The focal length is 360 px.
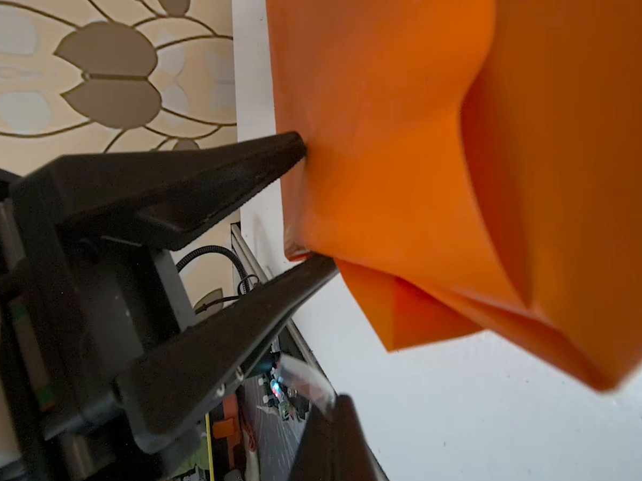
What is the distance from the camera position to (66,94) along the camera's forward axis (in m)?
0.558

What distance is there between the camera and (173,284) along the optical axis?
15.6 centimetres

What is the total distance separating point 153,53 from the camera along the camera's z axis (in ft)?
1.918

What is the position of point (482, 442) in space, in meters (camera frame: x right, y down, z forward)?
(0.078, 0.090, 0.177)

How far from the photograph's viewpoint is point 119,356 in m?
0.113

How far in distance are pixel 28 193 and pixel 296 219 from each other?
0.085m

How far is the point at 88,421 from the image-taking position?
0.347 ft

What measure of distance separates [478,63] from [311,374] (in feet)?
1.203

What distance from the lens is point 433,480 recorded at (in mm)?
220

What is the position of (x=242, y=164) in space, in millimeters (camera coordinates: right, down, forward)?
(-27, -26, 127)

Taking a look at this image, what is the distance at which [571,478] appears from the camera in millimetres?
139

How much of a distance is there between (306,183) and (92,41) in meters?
0.604

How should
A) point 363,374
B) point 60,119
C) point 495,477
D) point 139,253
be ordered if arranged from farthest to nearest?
1. point 60,119
2. point 363,374
3. point 495,477
4. point 139,253

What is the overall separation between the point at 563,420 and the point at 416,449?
0.370 ft

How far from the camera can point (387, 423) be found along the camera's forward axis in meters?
0.259

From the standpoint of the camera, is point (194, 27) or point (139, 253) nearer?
point (139, 253)

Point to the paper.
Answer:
(586,119)

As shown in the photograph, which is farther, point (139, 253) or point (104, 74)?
point (104, 74)
